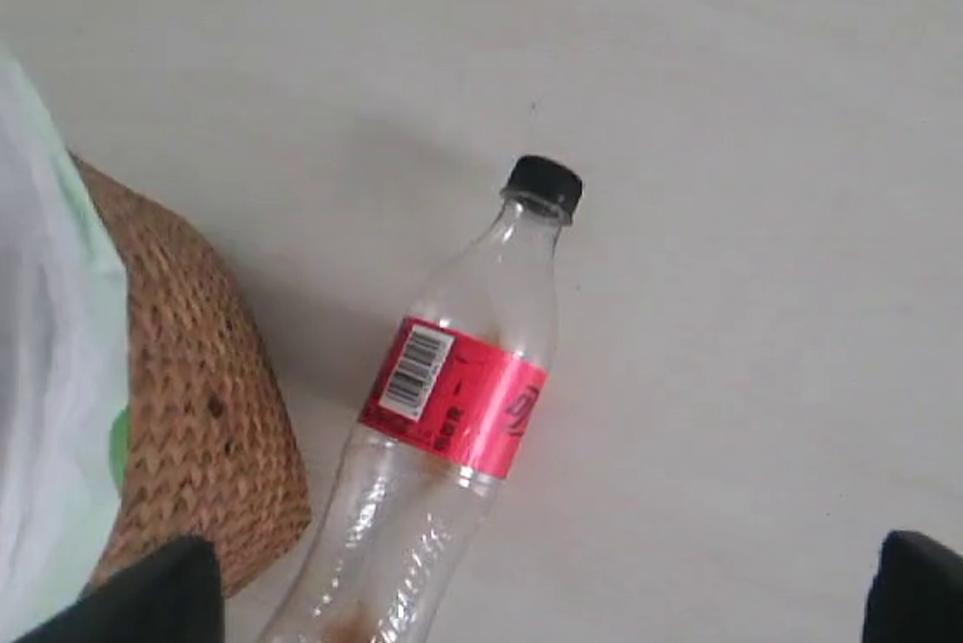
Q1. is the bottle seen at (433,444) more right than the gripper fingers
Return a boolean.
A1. False

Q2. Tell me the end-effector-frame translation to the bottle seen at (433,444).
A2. Left 4.0 centimetres, down 6.1 centimetres, forward 17.5 centimetres

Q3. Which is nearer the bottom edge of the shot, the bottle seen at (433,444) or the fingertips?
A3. The fingertips

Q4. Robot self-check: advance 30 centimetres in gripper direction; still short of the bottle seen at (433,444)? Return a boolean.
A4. False

